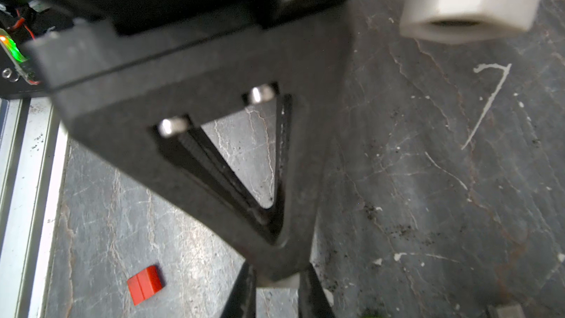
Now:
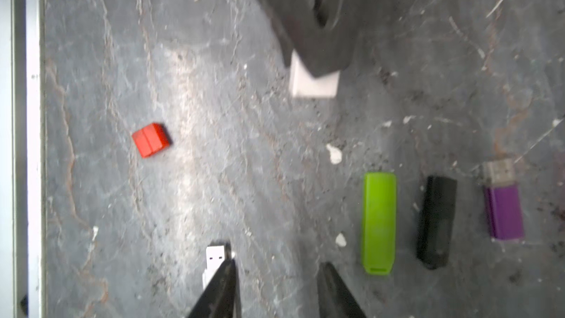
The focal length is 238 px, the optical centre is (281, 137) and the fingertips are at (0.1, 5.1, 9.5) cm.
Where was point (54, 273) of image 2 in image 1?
out of view
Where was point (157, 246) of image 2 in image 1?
out of view
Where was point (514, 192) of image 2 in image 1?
out of view
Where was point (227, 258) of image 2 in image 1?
out of view
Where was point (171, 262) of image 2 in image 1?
out of view
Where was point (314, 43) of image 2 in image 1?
[268, 259]
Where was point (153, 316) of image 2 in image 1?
out of view
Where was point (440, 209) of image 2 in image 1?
out of view
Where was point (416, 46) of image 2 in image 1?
[397, 181]
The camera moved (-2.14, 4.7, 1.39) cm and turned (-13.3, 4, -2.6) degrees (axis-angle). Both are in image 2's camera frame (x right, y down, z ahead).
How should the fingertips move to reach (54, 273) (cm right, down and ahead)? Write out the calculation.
In image 1: out of view, so can't triangulate
Depth ≈ 15.8 cm
Right of the camera ≈ -15.1 cm
Down from the camera ≈ 8.4 cm
Offset = (right, down, depth) − fingertips = (-15.1, 8.4, 15.8) − (0.1, 5.1, 9.5) = (-15.2, 3.3, 6.3) cm
Between the fingers? no
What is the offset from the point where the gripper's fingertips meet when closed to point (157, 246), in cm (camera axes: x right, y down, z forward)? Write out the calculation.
In image 1: out of view, so can't triangulate
Depth ≈ 15.7 cm
Right of the camera ≈ -8.2 cm
Down from the camera ≈ 6.7 cm
Offset = (right, down, depth) − fingertips = (-8.2, 6.7, 15.7) − (0.1, 5.1, 9.5) = (-8.3, 1.6, 6.2) cm
Between the fingers? no
